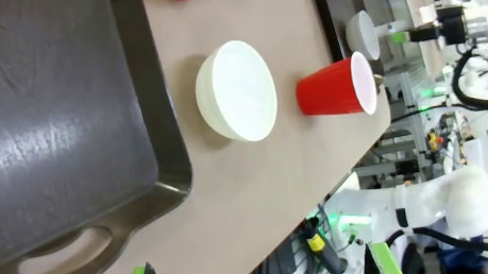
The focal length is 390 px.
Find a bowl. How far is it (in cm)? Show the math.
Position in the image: (237, 102)
Opposite edges: (236, 40), (236, 139)
Span in the image = 139 - 40 = 99 px
Actual span ≈ 11.1 cm
Distance = focal length * actual span / span in the image = 390 * 11.1 / 99 = 43.7 cm
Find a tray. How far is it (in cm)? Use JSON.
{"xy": [44, 134], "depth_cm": 28.5}
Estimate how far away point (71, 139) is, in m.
0.305
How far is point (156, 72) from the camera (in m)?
0.361
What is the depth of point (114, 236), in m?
0.299
